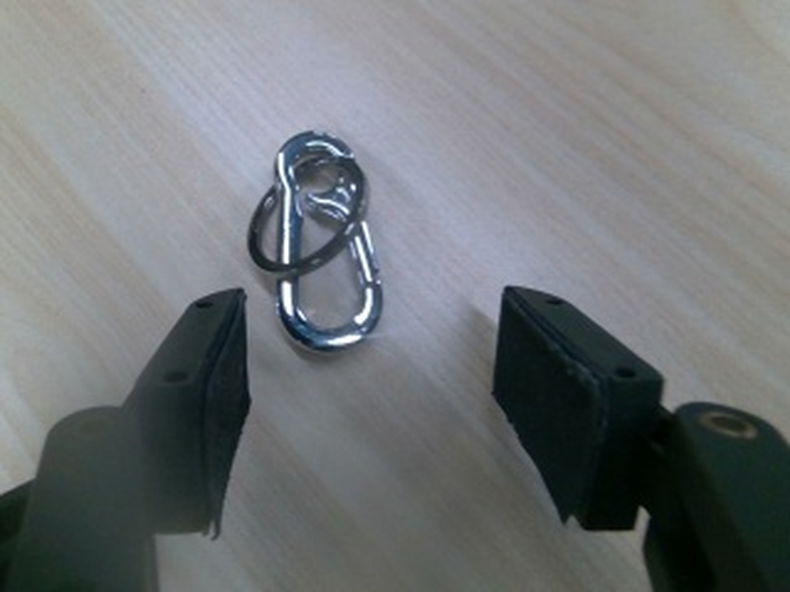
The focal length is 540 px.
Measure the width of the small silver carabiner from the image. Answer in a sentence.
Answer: I'd say 1.1 inches.
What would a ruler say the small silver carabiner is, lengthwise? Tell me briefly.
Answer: Probably 1.9 inches.
